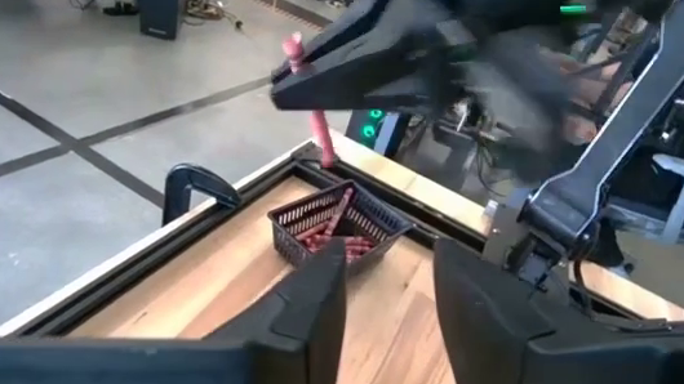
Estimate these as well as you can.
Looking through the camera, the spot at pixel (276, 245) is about 50.3 centimetres away.
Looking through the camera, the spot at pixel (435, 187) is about 72.7 centimetres away.
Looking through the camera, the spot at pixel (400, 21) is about 17.0 centimetres away.
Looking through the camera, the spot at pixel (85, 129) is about 206.8 centimetres away.
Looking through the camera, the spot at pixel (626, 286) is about 64.2 centimetres away.
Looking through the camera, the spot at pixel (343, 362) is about 41.4 centimetres away.
